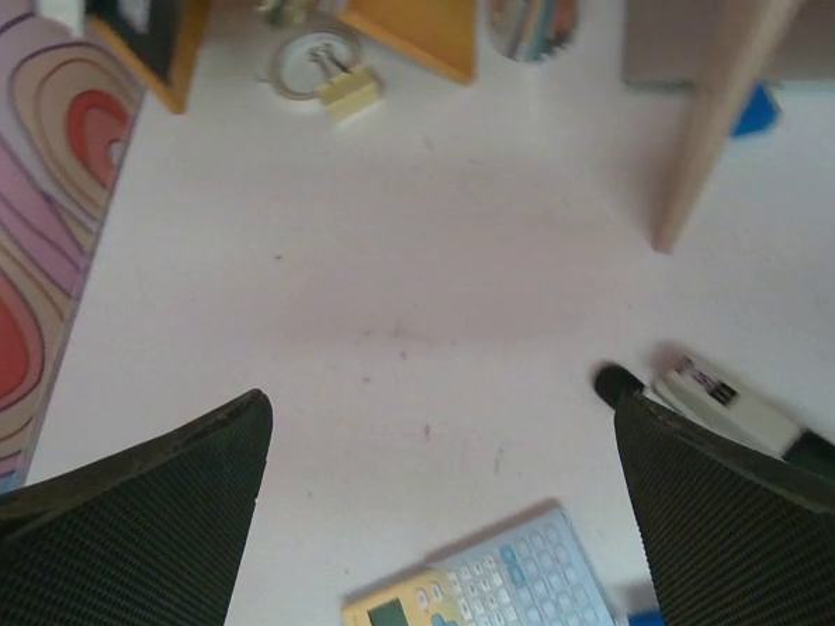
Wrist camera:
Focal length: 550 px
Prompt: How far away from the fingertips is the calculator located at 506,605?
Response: Roughly 25.1 centimeters.

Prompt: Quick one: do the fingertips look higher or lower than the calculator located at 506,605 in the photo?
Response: Higher.

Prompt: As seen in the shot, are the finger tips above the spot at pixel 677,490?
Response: Yes.

